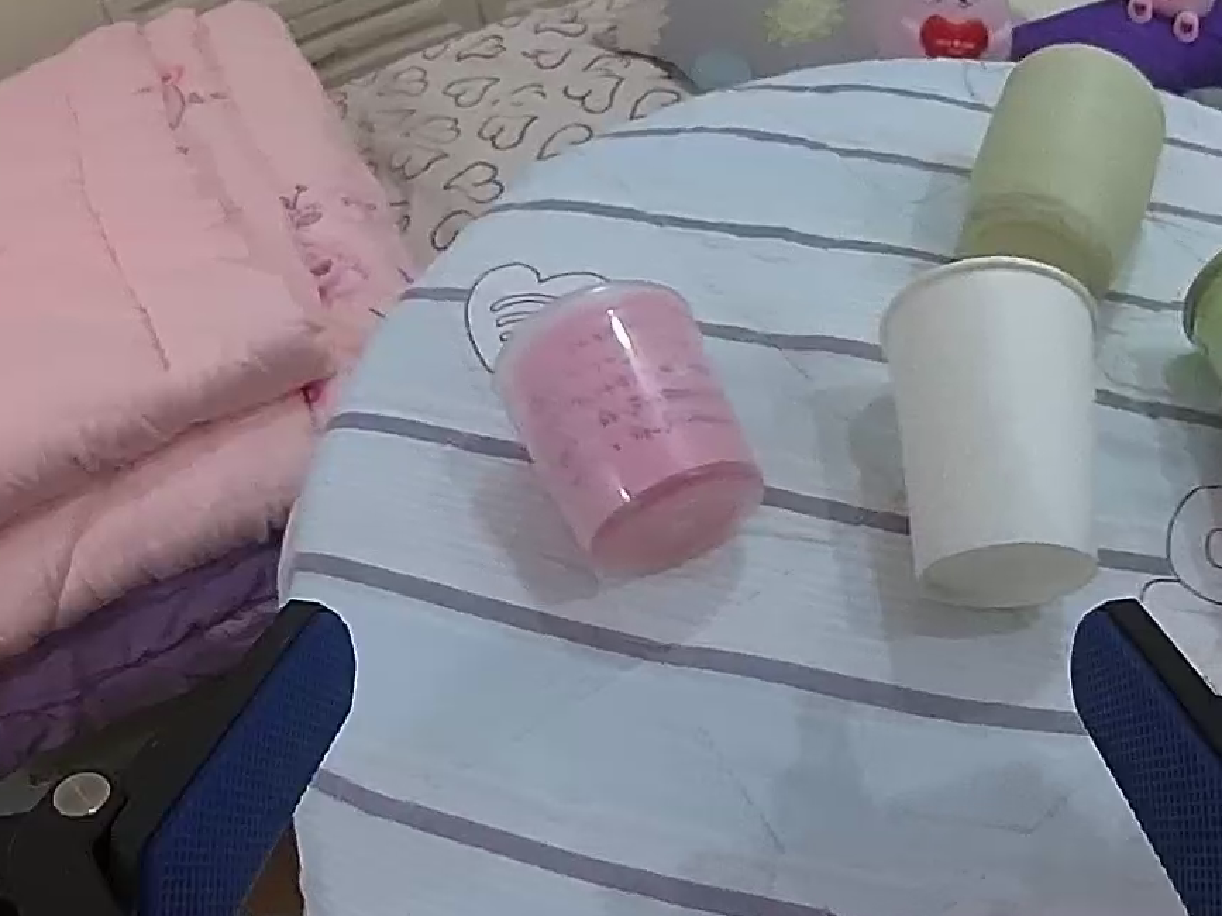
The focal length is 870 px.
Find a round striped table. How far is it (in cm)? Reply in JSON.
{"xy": [727, 785], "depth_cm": 21.1}
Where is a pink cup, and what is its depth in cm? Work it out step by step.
Location: (629, 419)
Edges: (569, 294), (686, 561)
Apparent span = sqrt((686 - 569)^2 + (561 - 294)^2) = 292 px
Physical span: about 8.5 cm
Distance = focal length * physical span / apparent span = 870 * 8.5 / 292 = 25.3 cm
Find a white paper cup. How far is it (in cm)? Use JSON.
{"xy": [994, 431], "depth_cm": 22.3}
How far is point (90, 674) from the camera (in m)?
0.623
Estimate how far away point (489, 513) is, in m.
0.273
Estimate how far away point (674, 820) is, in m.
0.205
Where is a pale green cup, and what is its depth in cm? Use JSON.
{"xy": [1073, 164], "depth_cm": 29.5}
